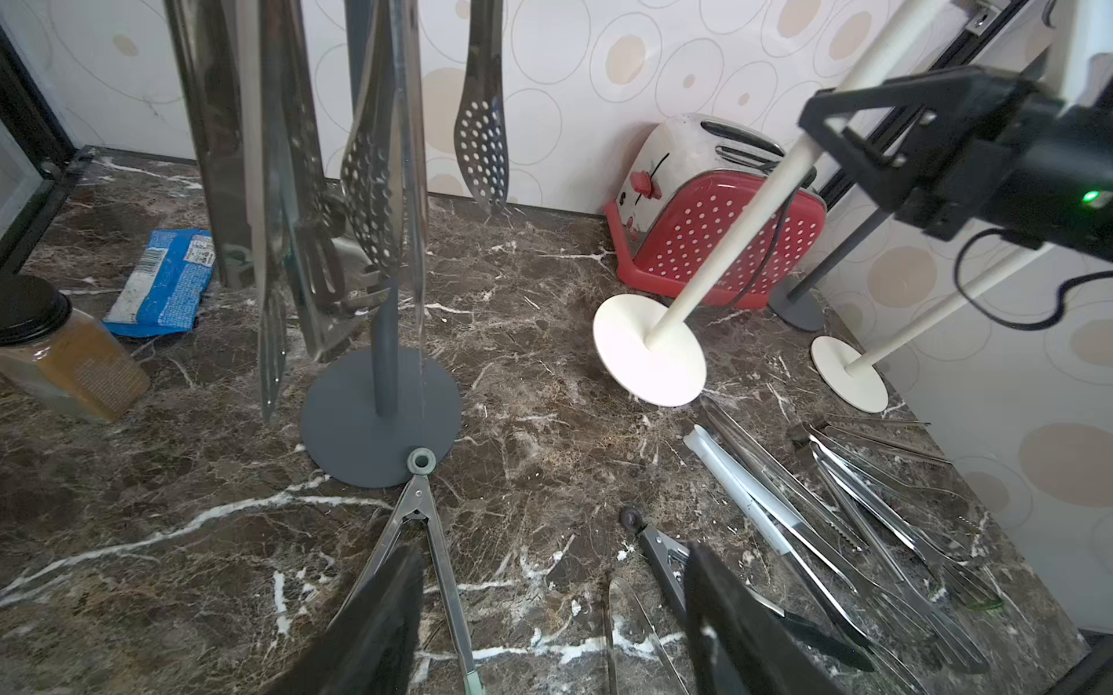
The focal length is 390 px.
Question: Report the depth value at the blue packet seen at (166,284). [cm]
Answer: about 35.9cm

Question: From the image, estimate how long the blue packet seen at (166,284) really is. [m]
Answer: about 0.124m

